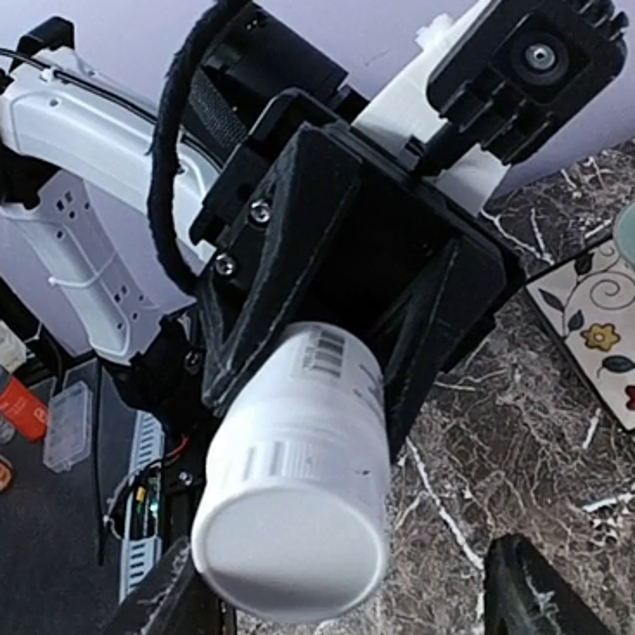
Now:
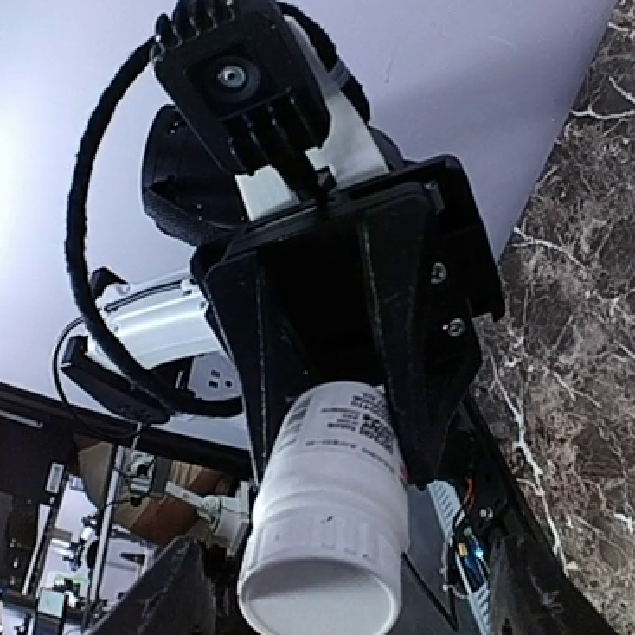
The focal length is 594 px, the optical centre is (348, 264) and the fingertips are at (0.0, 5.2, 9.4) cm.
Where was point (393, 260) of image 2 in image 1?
[463, 296]
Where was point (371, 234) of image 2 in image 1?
[458, 257]
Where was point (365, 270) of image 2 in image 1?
[435, 277]
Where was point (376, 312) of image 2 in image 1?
[427, 320]
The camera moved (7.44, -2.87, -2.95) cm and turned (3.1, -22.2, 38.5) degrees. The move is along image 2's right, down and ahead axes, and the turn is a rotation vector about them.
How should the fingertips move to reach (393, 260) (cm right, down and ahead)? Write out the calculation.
In image 1: (463, 296)
Lens distortion: small
Corrected for the turn = (463, 296) rotated by (-3.1, 22.2, -38.5) degrees = (722, 158)
Shift in x = 722 - 393 = 329 px
Pixels from centre = 722 - 348 = 374 px
Depth = (focal length * move right - pixels from centre * move ahead) / shift = (594 * 7.44 - 374 * (-2.95)) / 329 = (4419.36 - (-1103.3)) / 329 = 5522.66 / 329 = 16.8 cm
Right of the camera = (x - centre x) * depth / focal length = (393 - 348) * 16.8 / 594 = 1.3 cm
Down from the camera = (y - centre y) * depth / focal length = (260 - 264) * 16.8 / 594 = -0.1 cm
Offset = (right, down, depth) - fingertips = (1.3, -0.1, 16.8) - (0.0, 5.2, 9.4) = (1.3, -5.3, 7.4) cm
Is that point where the fingertips would close? no
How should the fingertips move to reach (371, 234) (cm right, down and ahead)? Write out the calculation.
In image 1: (458, 257)
Lens distortion: small
Corrected for the turn = (458, 257) rotated by (-3.1, 22.2, -38.5) degrees = (685, 128)
Shift in x = 685 - 371 = 314 px
Pixels from centre = 685 - 348 = 337 px
Depth = (focal length * move right - pixels from centre * move ahead) / shift = (594 * 7.44 - 337 * (-2.95)) / 314 = (4419.36 - (-994.15)) / 314 = 5413.51 / 314 = 17.2 cm
Right of the camera = (x - centre x) * depth / focal length = (371 - 348) * 17.2 / 594 = 0.7 cm
Down from the camera = (y - centre y) * depth / focal length = (234 - 264) * 17.2 / 594 = -0.9 cm
Offset = (right, down, depth) - fingertips = (0.7, -0.9, 17.2) - (0.0, 5.2, 9.4) = (0.7, -6.1, 7.8) cm
Is that point where the fingertips would close? no
